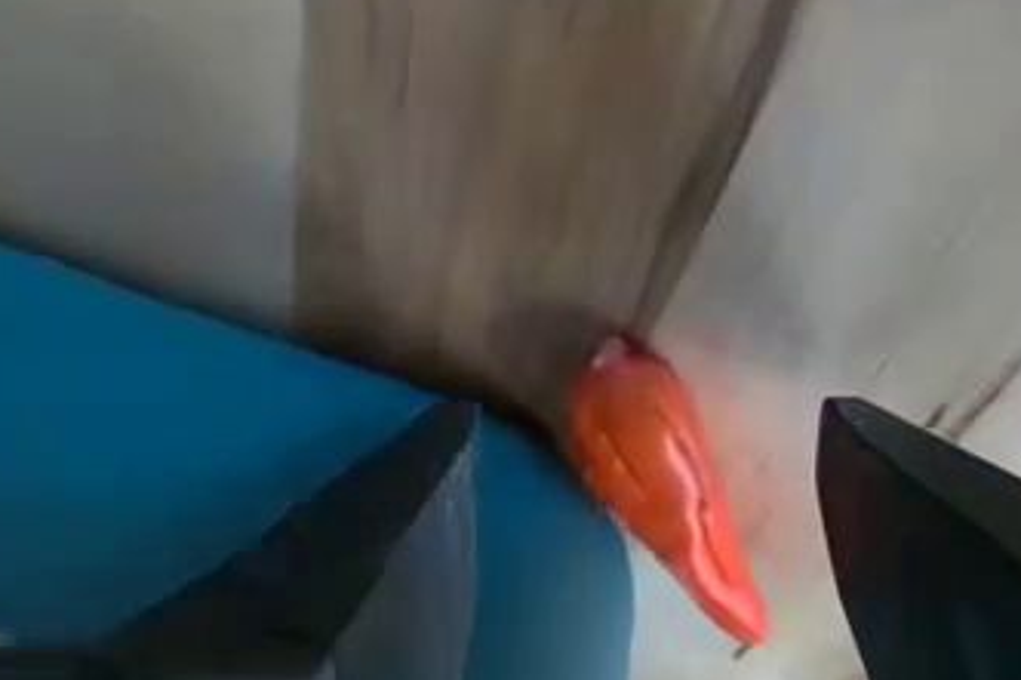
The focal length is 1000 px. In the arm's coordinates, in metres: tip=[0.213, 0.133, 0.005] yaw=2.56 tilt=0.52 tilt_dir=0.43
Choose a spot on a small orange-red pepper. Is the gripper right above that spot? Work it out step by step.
Small orange-red pepper: at (662, 481)
Spot straight below the gripper: (686, 384)
Offset right in the picture ≈ -0.001 m
Offset up in the picture ≈ -0.010 m
Picture right, in the arm's axes = (cos(yaw), sin(yaw)) = (cos(2.56), sin(2.56)) = (-0.836, 0.549)
Picture up, in the arm's axes = (-sin(yaw), cos(yaw)) = (-0.549, -0.836)
Move = offset right * picture right + offset up * picture up = -0.001 * (-0.836, 0.549) + (-0.010) * (-0.549, -0.836) = (0.006, 0.008) m
New position = tip + move = (0.213, 0.133) + (0.006, 0.008) = (0.219, 0.141) m
Length of the move = sqrt(0.006^2 + 0.008^2) = 0.010 m
Lined up (within 0.02 m)? 0.010 < 0.02, so yes
